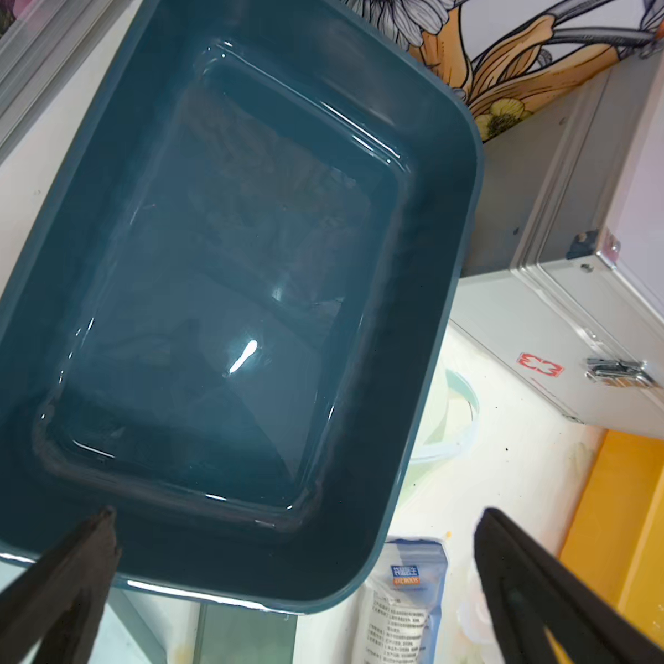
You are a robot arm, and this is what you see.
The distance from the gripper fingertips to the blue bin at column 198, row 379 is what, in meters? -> 0.194 metres
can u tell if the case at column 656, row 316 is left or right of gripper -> Right
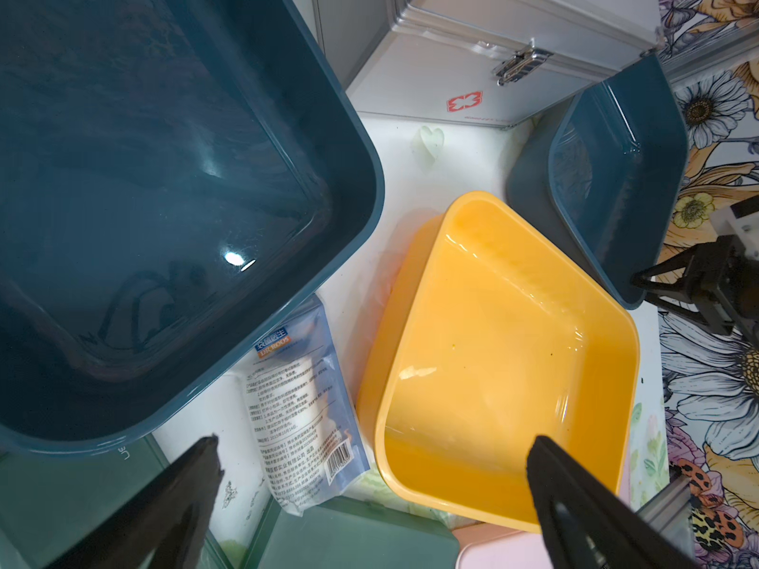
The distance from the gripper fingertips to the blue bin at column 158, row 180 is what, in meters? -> 0.235 metres
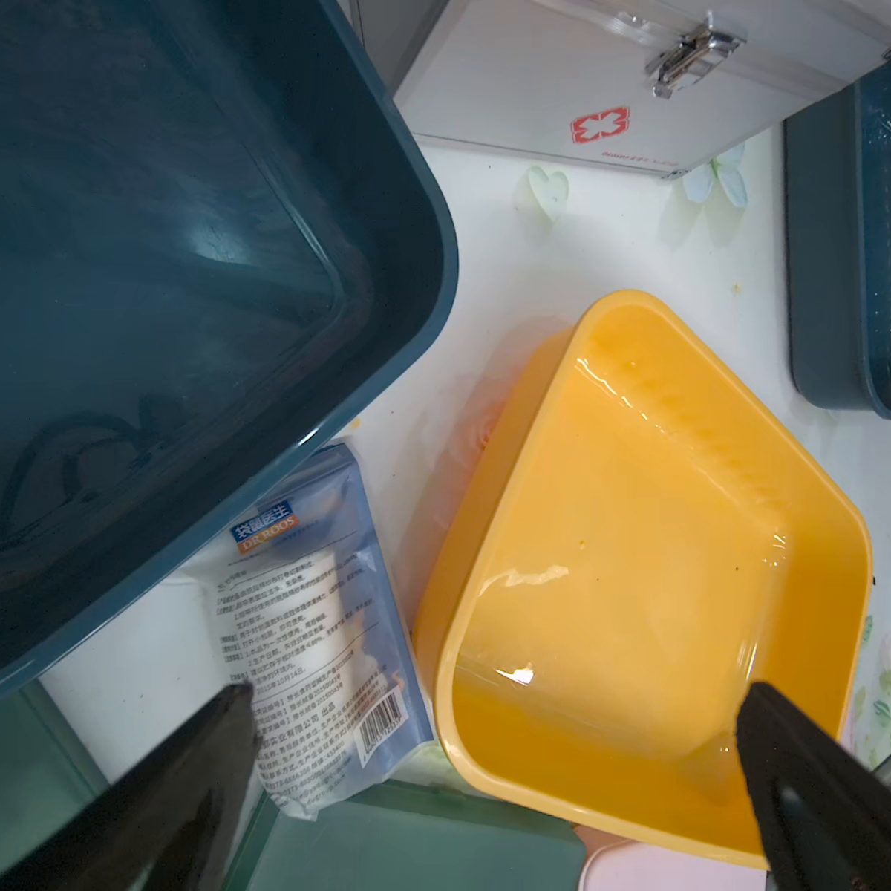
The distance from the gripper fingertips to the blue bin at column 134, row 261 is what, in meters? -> 0.231 metres
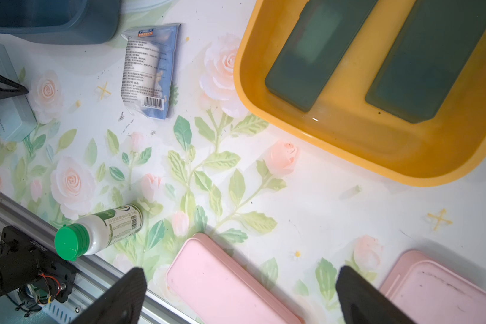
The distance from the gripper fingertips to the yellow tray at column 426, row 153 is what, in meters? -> 0.256 metres
